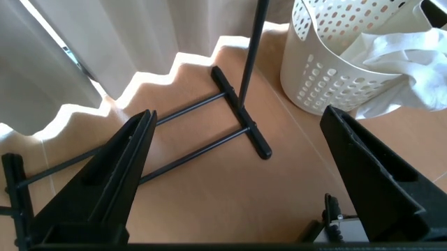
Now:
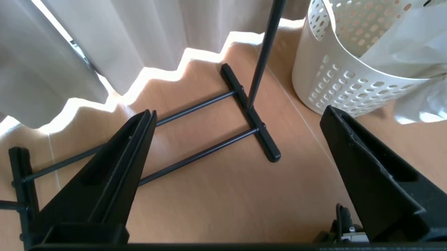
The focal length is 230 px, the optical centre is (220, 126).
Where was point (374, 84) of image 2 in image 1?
[356, 80]
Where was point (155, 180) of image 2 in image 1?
[150, 181]
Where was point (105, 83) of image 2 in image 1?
[98, 88]
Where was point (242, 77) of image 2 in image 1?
[232, 78]
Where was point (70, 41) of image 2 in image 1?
[63, 47]
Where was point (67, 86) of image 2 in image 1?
[61, 92]
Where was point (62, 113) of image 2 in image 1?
[56, 119]
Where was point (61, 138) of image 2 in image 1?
[55, 144]
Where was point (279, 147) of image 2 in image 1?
[270, 144]
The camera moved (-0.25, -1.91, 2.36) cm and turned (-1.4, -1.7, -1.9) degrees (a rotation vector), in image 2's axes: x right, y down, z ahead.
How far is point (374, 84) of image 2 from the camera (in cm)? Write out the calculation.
In image 1: (356, 80)
Lens distortion: small
With the camera's turn undone = (356, 80) rotated by (1.4, 1.7, 1.9) degrees = (368, 78)
Disparity in x = 368 - 374 = -6 px, too small to triangulate
Depth by eye ≈ 55.8 cm
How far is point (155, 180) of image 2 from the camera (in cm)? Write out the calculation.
In image 1: (150, 181)
Lens distortion: small
With the camera's turn undone = (150, 181) rotated by (1.4, 1.7, 1.9) degrees = (156, 172)
Disparity in y = 172 - 180 = -8 px, too small to triangulate
Depth by eye ≈ 74.2 cm
